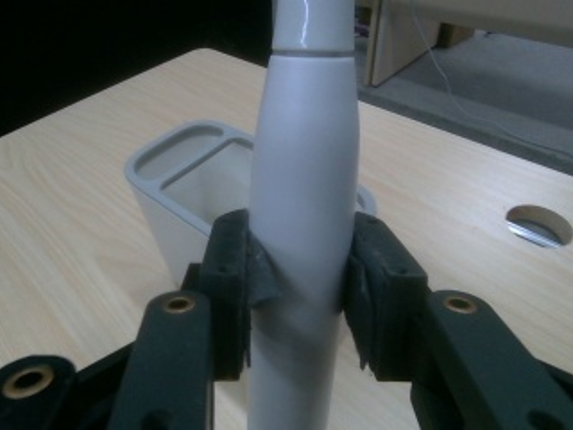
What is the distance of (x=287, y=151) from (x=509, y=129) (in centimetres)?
157.7

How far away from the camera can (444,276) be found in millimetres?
308

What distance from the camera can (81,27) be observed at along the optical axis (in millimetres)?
652

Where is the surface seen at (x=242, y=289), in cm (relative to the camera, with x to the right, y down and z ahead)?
(-0.8, 1.4, 7.4)

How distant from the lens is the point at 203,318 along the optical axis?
65mm

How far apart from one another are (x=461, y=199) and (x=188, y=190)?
251 mm

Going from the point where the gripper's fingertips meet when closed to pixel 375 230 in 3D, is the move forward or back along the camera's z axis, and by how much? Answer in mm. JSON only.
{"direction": "back", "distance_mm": 18}

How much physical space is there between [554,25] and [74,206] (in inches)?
55.15

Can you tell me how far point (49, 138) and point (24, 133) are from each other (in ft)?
0.141

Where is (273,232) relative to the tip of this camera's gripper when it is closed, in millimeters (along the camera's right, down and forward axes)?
(-4, -3, -25)

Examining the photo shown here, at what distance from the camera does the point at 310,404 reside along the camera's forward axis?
0.368 feet

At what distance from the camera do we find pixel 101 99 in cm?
51.7

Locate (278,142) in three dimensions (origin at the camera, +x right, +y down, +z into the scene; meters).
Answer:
(-0.002, -0.015, 0.081)

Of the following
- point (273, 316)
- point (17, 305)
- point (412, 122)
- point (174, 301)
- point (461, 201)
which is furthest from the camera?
point (412, 122)

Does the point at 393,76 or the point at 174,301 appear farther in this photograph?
the point at 393,76

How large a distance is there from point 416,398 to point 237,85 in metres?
0.510

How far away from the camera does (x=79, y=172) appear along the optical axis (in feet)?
1.336

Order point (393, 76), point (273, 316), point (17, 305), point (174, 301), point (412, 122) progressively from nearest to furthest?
point (174, 301)
point (273, 316)
point (17, 305)
point (412, 122)
point (393, 76)

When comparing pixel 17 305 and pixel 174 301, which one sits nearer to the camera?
pixel 174 301

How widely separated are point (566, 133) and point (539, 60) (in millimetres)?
542

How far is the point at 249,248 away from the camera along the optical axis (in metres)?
0.090

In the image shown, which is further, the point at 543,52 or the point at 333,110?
the point at 543,52

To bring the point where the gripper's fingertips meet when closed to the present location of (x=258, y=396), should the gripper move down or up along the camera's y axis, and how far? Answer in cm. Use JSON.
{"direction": "down", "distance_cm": 4.8}

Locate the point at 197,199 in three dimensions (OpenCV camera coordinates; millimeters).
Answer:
(-58, -10, 252)

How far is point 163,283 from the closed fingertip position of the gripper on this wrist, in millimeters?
224

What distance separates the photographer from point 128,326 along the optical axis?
0.282 meters

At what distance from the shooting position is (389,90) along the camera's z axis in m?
1.631
